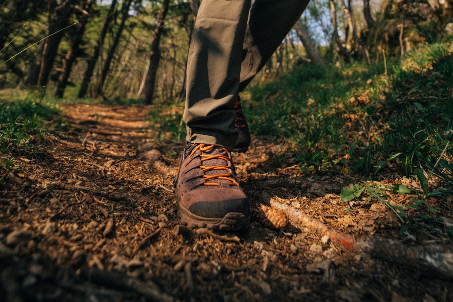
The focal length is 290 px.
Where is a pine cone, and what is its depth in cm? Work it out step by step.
Position in the image: (273, 218)
Edge pixels: (258, 209), (288, 226)
Size in the image = sqrt((288 - 258)**2 + (226 - 209)**2) = 34 px
True size ~ 5.9 cm
Depth = focal length * true size / size in the image = 290 * 5.9 / 34 = 50.3 cm
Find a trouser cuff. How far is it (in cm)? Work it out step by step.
Position in the image: (211, 137)
Edge pixels: (187, 133), (235, 142)
Size in the image = sqrt((235 - 187)**2 + (142 - 133)**2) = 49 px
True size ~ 9.3 cm
Depth = focal length * true size / size in the image = 290 * 9.3 / 49 = 55.0 cm
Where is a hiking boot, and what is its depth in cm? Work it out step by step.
Position in the image: (209, 190)
Edge pixels: (190, 143), (227, 230)
Size in the image = sqrt((227 - 190)**2 + (230 - 143)**2) = 95 px
True size ~ 15.7 cm
Depth = focal length * true size / size in the image = 290 * 15.7 / 95 = 47.9 cm
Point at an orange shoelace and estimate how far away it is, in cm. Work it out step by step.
Position in the image: (215, 166)
Edge pixels: (198, 145), (230, 185)
Size in the image = sqrt((230 - 198)**2 + (185 - 145)**2) = 51 px
True size ~ 9.3 cm
Depth = focal length * true size / size in the image = 290 * 9.3 / 51 = 52.9 cm
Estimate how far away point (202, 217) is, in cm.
45.2
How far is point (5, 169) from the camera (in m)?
0.467
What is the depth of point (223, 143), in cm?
55.2
